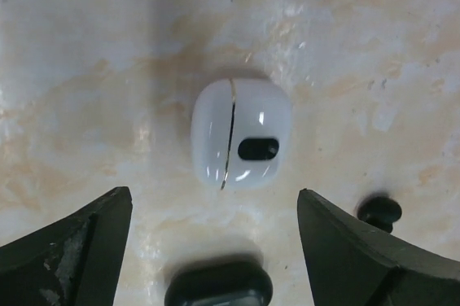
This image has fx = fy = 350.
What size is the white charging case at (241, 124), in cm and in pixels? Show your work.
Physical size ≈ 5.0 cm
Edges: (241, 79), (241, 188)
Size in pixels = 188 - 79 = 109 px
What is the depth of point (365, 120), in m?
0.18
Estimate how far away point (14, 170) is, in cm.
16.9
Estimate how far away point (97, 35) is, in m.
0.14
